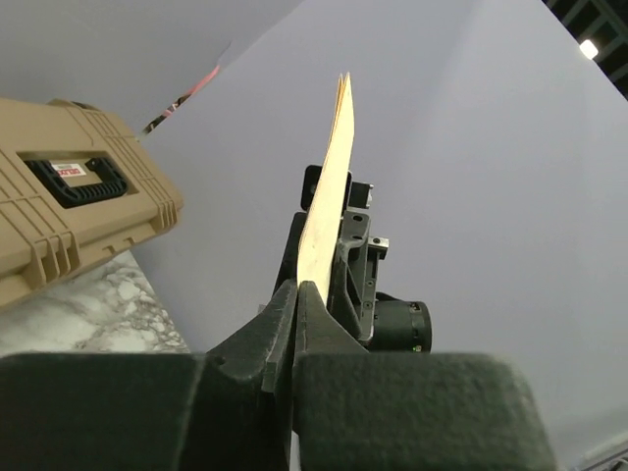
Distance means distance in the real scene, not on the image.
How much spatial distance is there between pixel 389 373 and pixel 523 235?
2.463 ft

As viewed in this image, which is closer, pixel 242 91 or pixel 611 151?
pixel 611 151

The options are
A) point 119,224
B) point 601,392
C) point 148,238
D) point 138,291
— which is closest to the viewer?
point 119,224

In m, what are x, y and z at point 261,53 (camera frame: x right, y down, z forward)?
(-0.118, -0.396, 0.810)

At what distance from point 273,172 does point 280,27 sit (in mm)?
301

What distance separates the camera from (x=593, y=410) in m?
0.67

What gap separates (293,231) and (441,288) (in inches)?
19.83

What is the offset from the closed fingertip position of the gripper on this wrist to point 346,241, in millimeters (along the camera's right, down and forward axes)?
(27, -18, 121)

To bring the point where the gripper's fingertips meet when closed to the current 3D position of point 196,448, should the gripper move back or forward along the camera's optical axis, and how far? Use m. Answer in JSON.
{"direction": "back", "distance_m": 0.113}

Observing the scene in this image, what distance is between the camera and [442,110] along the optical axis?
2.349ft

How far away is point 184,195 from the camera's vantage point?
865mm

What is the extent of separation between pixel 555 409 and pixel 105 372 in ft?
2.77

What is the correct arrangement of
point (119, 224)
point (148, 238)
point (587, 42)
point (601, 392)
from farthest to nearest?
point (587, 42) > point (601, 392) > point (148, 238) > point (119, 224)

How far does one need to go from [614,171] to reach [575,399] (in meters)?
0.41

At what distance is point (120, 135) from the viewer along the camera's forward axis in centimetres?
64.3

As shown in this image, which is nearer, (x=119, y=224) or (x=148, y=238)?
(x=119, y=224)

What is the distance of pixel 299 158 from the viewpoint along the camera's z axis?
0.80m

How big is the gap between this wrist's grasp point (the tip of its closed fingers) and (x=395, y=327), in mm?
217

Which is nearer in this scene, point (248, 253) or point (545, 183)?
point (545, 183)

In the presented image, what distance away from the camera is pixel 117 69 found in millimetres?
686

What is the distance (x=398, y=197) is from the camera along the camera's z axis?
29.26 inches

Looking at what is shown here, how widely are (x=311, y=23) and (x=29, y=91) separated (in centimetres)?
52.4

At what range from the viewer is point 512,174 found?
2.258ft

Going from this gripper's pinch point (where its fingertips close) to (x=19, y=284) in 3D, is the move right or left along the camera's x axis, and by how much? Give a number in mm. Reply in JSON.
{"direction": "left", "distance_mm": 278}

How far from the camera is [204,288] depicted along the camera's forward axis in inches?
33.80

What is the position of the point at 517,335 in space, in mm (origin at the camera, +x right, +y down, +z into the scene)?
(366, 173, 697)

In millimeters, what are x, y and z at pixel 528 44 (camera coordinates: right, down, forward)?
(372, -345, 670)
